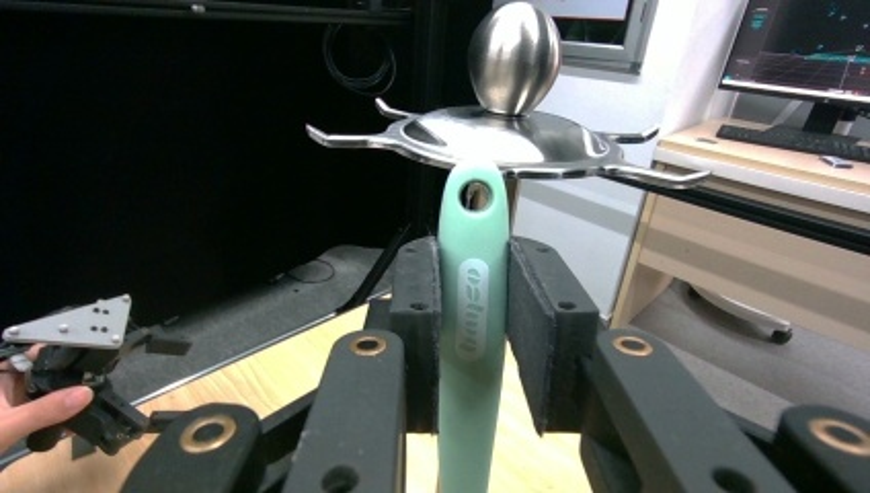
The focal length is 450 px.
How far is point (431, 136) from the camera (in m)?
0.150
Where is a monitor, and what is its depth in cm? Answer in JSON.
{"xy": [811, 48], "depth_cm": 132.2}
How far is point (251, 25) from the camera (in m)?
1.343
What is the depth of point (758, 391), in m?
1.455
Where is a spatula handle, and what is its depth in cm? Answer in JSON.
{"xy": [472, 309], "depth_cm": 10.4}
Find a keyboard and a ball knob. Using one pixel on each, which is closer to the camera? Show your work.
Keyboard: at (788, 140), depth: about 130.9 cm
Ball knob: at (516, 54), depth: about 14.2 cm
Depths: 14.2 < 130.9
Answer: ball knob
